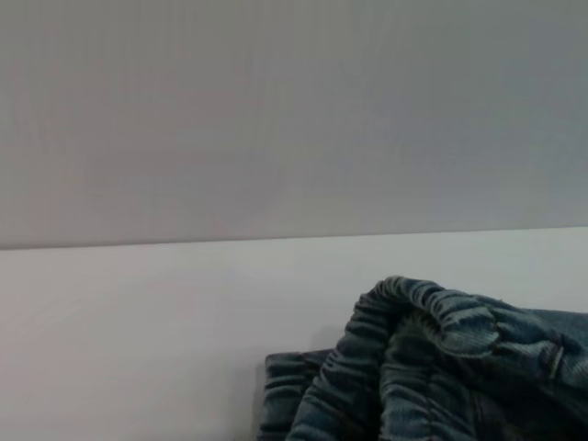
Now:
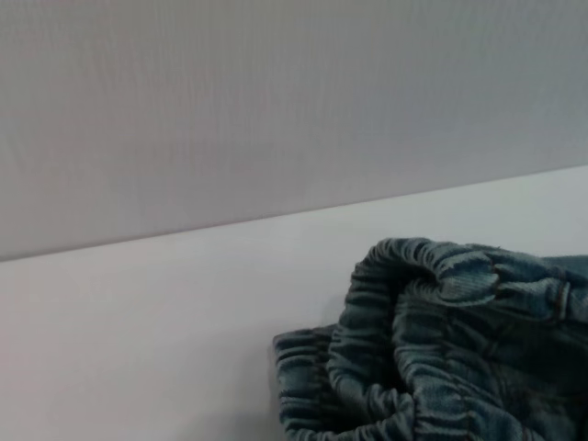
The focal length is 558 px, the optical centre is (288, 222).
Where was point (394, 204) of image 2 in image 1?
[381, 239]
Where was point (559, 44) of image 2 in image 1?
[549, 116]
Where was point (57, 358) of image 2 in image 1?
[51, 347]
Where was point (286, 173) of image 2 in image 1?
[287, 198]
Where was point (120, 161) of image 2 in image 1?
[136, 167]
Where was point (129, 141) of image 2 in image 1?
[148, 151]
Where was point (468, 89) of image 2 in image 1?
[463, 144]
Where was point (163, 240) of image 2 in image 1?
[161, 246]
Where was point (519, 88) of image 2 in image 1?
[508, 150]
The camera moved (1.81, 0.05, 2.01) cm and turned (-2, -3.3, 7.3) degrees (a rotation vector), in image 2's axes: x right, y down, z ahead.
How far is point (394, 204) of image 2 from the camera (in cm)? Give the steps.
In image 1: (381, 239)
Lens distortion: small
Without the rotation = (381, 239) rotated by (2, 3.3, -7.3) degrees = (414, 205)
Disparity in x = 414 - 394 = 20 px
Pixels from centre = 414 - 288 = 126 px
Depth = (focal length * move right - pixels from centre * move ahead) / disparity = (558 * 1.81 - 126 * 2.01) / 20 = (1009.98 - 253.26) / 20 = 756.72 / 20 = 37.8 cm
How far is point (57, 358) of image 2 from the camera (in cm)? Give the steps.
In image 1: (51, 347)
Lens distortion: small
Without the rotation = (51, 347) rotated by (2, 3.3, -7.3) degrees = (106, 350)
Disparity in x = 106 - 57 = 49 px
Pixels from centre = 106 - 288 = -182 px
Depth = (focal length * move right - pixels from centre * move ahead) / disparity = (558 * 1.81 - (-182) * 2.01) / 49 = (1009.98 - (-365.82)) / 49 = 1375.8 / 49 = 28.1 cm
